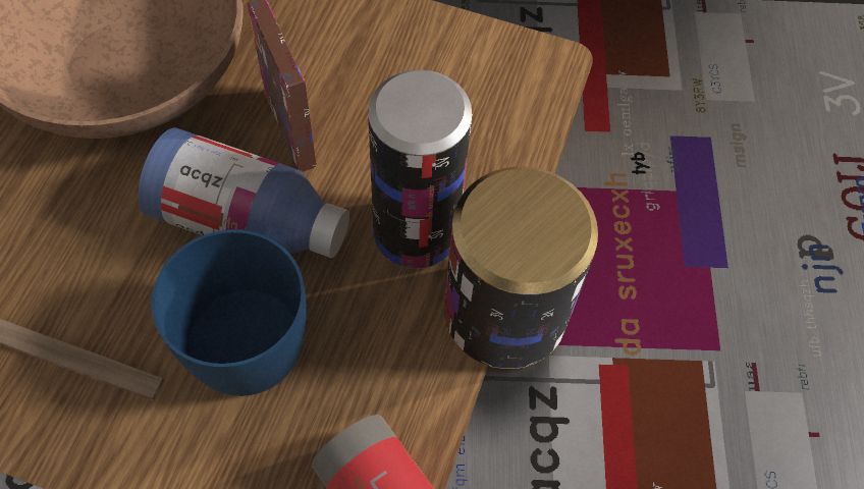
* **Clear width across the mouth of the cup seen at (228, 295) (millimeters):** 77
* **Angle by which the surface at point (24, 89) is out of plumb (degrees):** 53
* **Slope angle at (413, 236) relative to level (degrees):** 90
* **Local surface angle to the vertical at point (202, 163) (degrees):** 90
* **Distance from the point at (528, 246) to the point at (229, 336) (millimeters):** 195
